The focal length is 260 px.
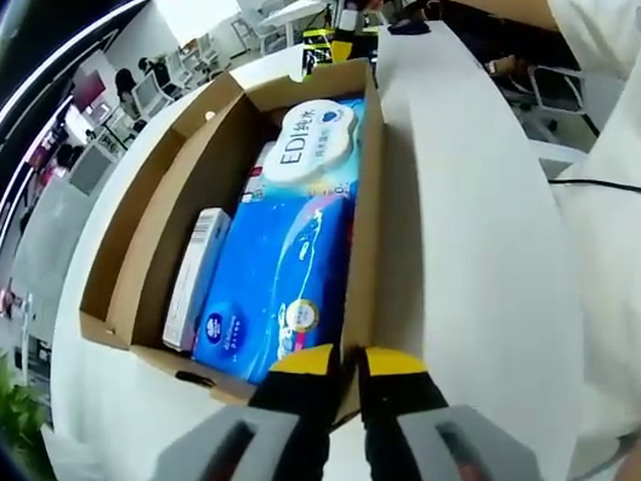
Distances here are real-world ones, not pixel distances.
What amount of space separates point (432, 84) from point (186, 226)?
1.196 feet

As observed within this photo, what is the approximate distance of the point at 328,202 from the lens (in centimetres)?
17.4

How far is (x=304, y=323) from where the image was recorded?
0.446 ft

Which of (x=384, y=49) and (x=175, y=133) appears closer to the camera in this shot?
(x=175, y=133)

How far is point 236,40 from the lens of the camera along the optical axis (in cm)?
307.8

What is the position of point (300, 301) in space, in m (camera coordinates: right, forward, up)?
(-0.012, 0.142, -0.035)

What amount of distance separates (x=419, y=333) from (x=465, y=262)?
6.5 cm

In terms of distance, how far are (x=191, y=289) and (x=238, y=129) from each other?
0.590 feet

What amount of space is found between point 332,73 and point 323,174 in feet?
0.438

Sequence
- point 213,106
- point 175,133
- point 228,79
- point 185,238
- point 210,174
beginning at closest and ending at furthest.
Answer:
point 185,238 → point 210,174 → point 228,79 → point 213,106 → point 175,133

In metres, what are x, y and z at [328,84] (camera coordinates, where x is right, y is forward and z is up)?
(0.005, 0.241, 0.169)

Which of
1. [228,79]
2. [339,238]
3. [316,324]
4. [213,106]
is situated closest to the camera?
[316,324]

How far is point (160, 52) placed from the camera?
2140mm

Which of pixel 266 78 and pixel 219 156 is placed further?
pixel 266 78

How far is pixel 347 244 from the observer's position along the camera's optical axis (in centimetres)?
16.5

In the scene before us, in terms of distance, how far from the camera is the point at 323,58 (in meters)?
0.306

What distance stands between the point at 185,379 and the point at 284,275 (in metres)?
0.089

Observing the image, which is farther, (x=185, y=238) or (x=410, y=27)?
(x=410, y=27)

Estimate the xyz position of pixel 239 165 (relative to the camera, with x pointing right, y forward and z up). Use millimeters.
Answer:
(-88, 260, 80)

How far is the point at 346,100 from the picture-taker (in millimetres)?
243

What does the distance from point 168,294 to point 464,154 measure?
0.302 metres

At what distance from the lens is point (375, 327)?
173mm

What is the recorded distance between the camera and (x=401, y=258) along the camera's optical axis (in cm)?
19.7
